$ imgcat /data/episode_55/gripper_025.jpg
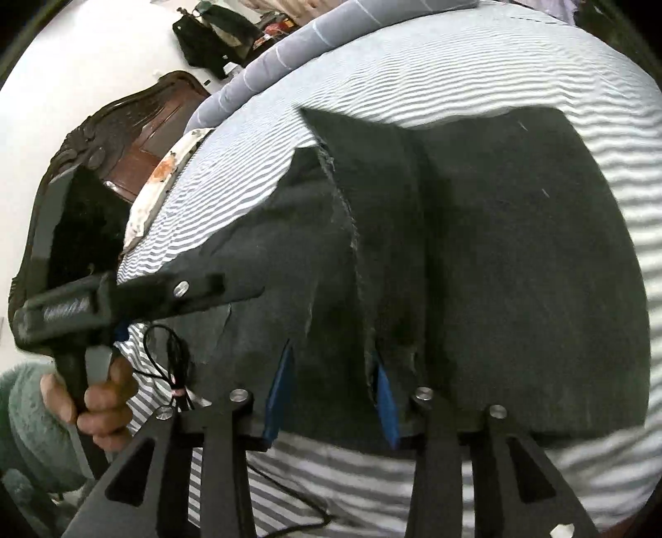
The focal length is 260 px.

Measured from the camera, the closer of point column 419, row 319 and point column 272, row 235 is point column 419, row 319.
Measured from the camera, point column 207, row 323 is 24.2 cm away.
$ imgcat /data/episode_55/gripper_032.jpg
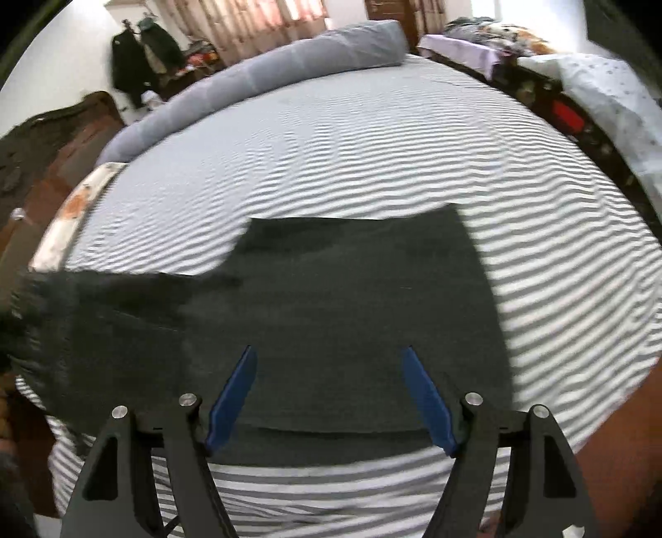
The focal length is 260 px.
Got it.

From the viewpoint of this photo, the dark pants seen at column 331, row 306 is 23.0 cm away.
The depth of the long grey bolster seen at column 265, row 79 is 68.7 cm.
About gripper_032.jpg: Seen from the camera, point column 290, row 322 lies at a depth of 23.0 cm.
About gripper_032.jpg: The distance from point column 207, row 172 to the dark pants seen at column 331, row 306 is 40.9 cm.
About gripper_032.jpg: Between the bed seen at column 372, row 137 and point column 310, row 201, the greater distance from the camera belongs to the bed seen at column 372, row 137.
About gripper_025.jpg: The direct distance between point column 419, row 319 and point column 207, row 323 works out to 21.1 cm.
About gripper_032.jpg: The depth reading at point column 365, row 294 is 23.0 cm.
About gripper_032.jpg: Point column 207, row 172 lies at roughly 44.1 cm from the camera.
